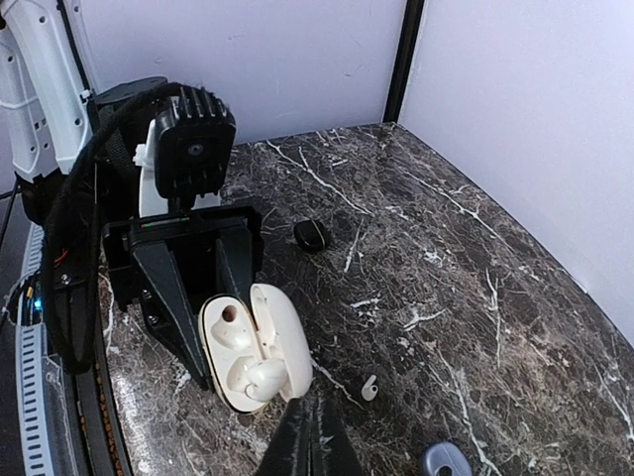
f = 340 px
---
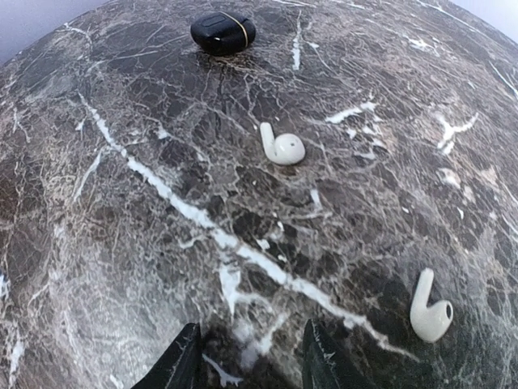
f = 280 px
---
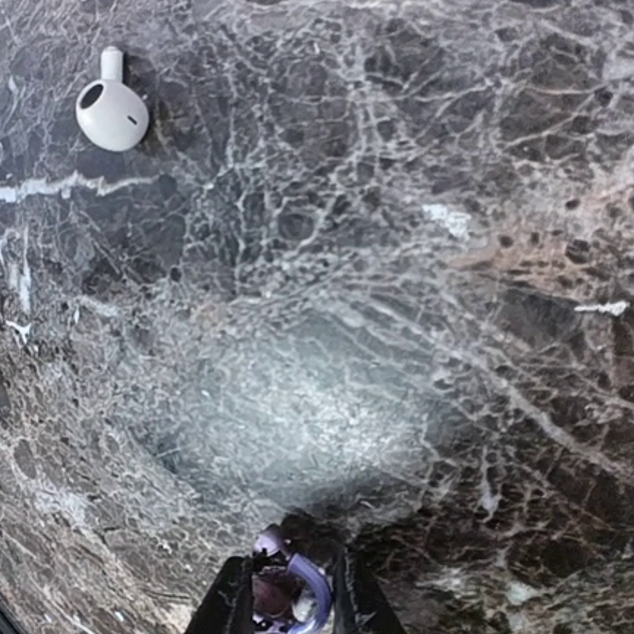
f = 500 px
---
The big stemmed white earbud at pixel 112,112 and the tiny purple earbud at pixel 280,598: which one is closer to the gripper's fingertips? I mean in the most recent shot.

tiny purple earbud

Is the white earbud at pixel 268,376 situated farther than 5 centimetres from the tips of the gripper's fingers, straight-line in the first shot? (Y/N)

N

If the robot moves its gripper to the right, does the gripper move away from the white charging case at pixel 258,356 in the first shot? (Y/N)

Y

